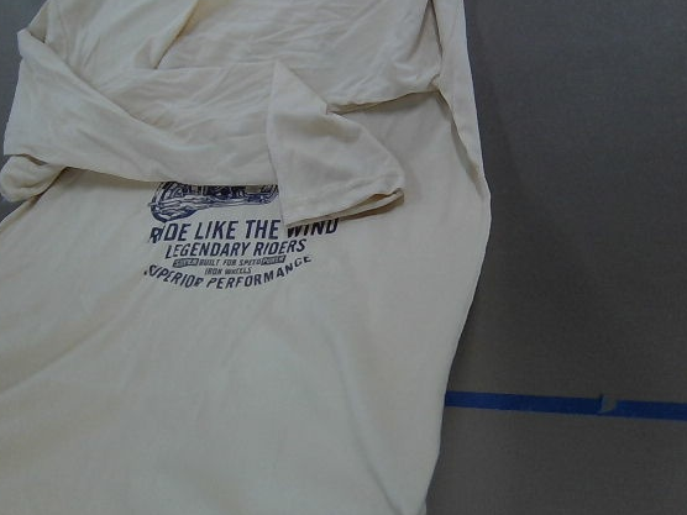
distance camera to the spot at (120, 429) (millimetres): 397
the spot at (295, 45) range from camera (millimetres): 460
front-most of the spot at (384, 61), the spot at (646, 135): spot at (646, 135)
the spot at (320, 178) depth estimate (millimetres): 425
